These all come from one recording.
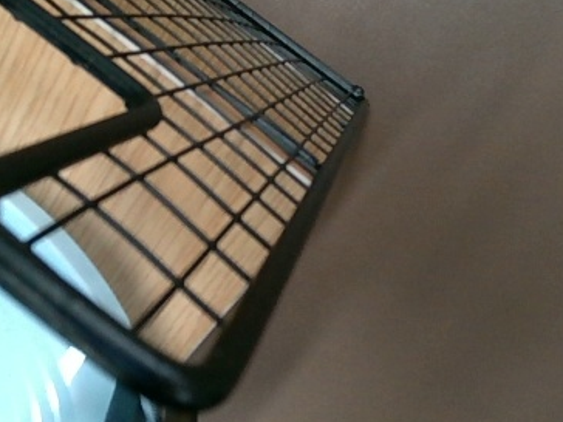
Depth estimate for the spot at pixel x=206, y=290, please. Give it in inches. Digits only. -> 5.8
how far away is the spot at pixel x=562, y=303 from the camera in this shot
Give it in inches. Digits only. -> 11.7
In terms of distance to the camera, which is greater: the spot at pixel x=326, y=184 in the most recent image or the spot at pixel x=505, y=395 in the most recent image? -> spot at pixel x=505, y=395 in the most recent image
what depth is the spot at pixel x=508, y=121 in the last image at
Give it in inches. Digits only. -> 11.0
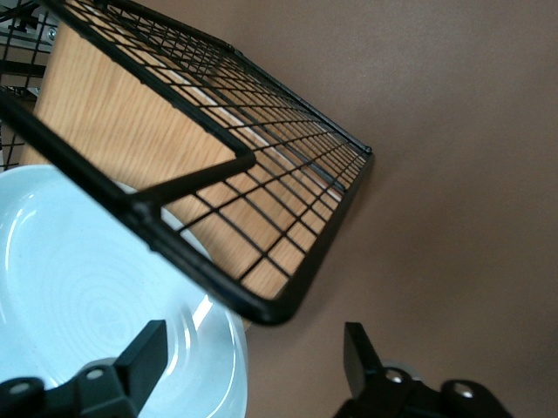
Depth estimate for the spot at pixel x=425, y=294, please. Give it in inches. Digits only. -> 11.7
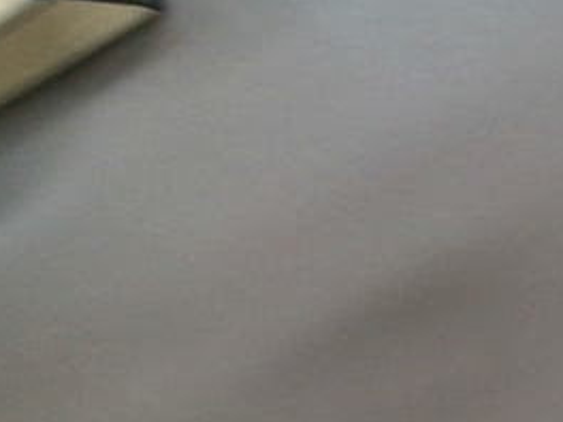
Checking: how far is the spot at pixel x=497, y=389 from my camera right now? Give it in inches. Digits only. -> 19.0
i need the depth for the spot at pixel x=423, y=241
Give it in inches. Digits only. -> 18.6
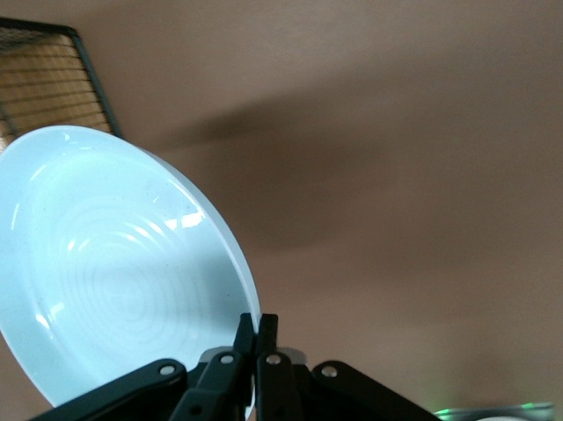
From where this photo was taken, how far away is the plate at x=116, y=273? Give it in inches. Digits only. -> 7.8
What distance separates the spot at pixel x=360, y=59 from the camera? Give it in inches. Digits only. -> 14.7
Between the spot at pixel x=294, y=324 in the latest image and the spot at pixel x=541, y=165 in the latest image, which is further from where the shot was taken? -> spot at pixel x=294, y=324 in the latest image
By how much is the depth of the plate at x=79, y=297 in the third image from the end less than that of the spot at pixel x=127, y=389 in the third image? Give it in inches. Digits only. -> 13.0
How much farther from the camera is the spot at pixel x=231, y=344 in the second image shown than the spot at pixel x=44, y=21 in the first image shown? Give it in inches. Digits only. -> 2.6
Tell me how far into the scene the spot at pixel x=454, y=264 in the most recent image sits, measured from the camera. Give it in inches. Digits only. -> 18.2
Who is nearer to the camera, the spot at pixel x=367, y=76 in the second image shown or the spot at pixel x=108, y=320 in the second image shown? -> spot at pixel x=108, y=320 in the second image shown
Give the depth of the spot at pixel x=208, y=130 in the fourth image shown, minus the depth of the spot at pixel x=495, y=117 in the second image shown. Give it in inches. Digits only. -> 7.2
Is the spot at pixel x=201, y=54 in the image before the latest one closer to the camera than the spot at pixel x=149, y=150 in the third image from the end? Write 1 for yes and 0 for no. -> 0
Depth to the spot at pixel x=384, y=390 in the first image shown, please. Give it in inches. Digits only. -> 12.9
